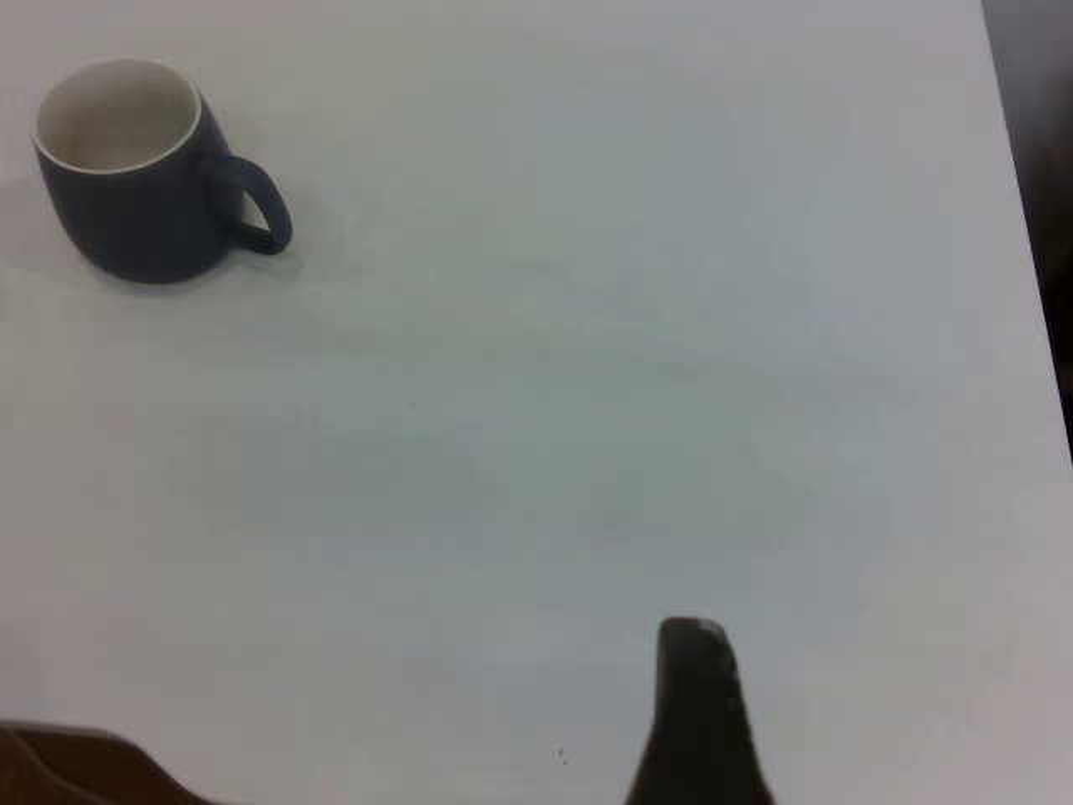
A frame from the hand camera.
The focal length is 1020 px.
A grasp on the grey cup at (143, 176) requires a jaw opening of about nine centimetres.
The grey cup at (143, 176) is at a depth of forty-eight centimetres.
